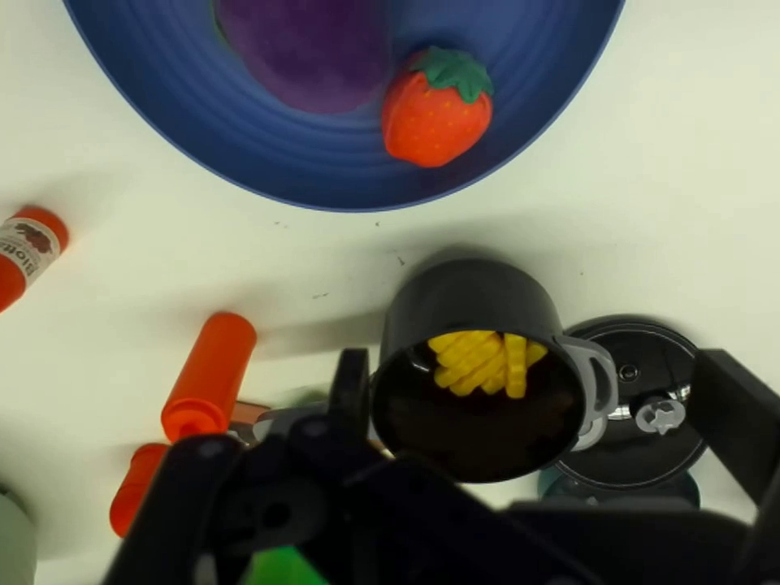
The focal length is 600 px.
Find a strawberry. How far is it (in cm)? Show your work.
Location: (438, 114)
Endpoints: (400, 159), (475, 60)
Size in the image = √((475 − 400)² + (159 − 60)²) = 124 px
Physical size ≈ 5.7 cm
Depth = focal length × physical size ÷ size in the image = 600 × 5.7 ÷ 124 = 27.6 cm
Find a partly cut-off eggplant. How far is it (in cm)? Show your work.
Location: (320, 58)
Endpoints: (239, 57), (392, 57)
Size in the image = 392 − 239 = 153 px
Physical size ≈ 7.7 cm
Depth = focal length × physical size ÷ size in the image = 600 × 7.7 ÷ 153 = 30.2 cm
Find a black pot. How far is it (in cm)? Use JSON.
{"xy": [470, 301], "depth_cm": 30.8}
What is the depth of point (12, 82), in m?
0.314
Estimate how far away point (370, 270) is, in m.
0.371
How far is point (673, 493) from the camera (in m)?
0.429
